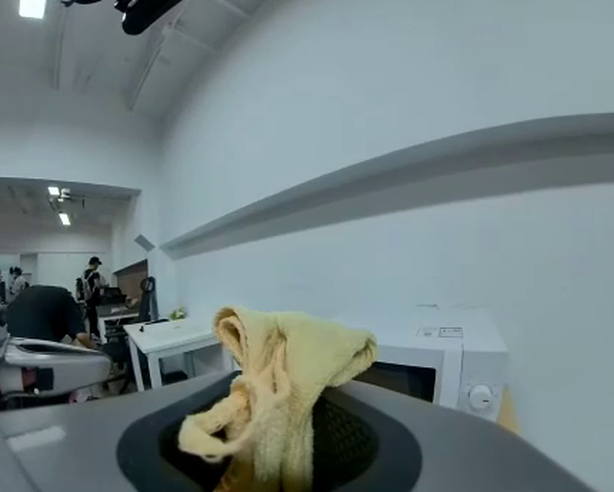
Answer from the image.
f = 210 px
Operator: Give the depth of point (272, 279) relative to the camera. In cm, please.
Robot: 117.1 centimetres.
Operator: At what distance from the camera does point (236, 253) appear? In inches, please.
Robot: The camera is 54.4 inches from point (236, 253).
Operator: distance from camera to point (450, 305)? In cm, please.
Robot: Estimated at 67.0 centimetres.
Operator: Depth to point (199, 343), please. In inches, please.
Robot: Maybe 44.7 inches.
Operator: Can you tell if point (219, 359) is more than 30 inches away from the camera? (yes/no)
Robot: yes
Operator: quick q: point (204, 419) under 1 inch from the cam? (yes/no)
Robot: no
